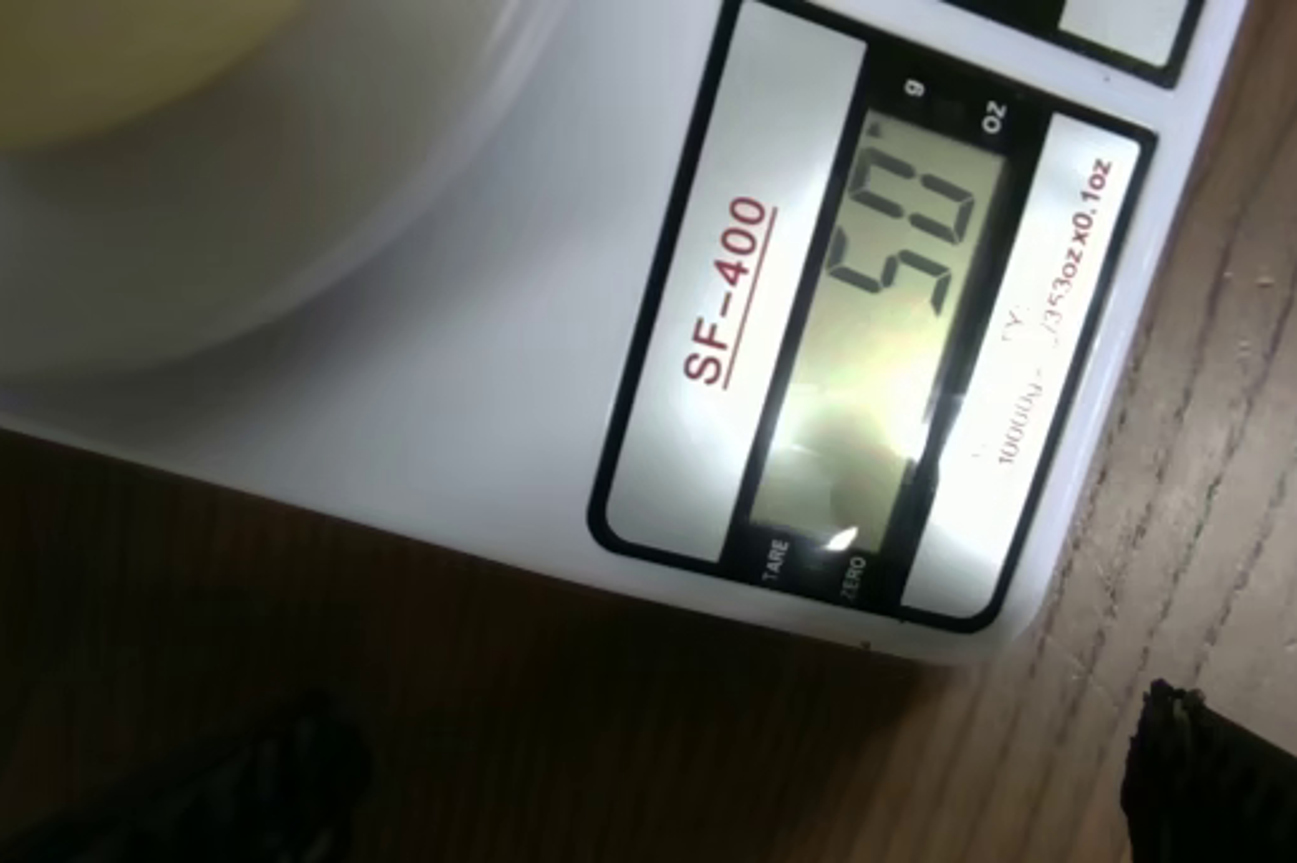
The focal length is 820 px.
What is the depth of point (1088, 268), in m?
0.104
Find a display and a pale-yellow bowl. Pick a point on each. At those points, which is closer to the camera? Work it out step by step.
Display: at (919, 185), depth ≈ 9.9 cm
Pale-yellow bowl: at (61, 66), depth ≈ 7.4 cm
Comparison: 7.4 < 9.9
Answer: pale-yellow bowl
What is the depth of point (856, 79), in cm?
9.6
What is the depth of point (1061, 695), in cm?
12.8
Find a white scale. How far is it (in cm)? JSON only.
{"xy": [707, 377], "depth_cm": 9.9}
